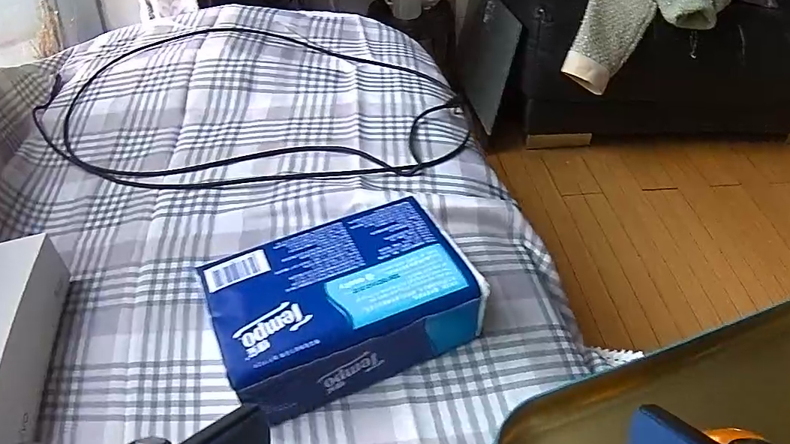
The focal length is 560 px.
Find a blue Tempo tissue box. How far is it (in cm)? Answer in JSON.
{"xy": [333, 308], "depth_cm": 31.0}
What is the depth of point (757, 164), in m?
1.246
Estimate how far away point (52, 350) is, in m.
0.341
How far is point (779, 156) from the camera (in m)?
1.284
